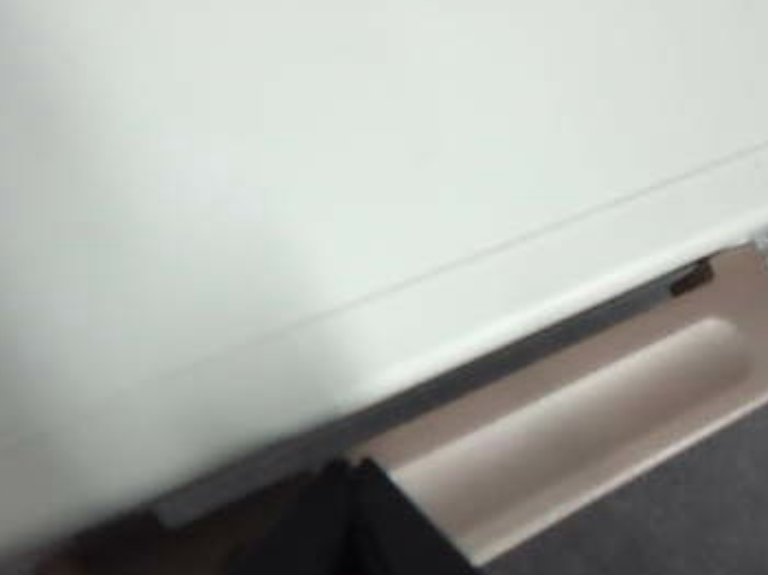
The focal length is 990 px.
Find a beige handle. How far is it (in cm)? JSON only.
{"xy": [501, 461], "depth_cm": 15.6}
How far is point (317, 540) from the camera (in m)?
0.106
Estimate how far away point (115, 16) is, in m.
0.147
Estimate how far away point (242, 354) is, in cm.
13.6
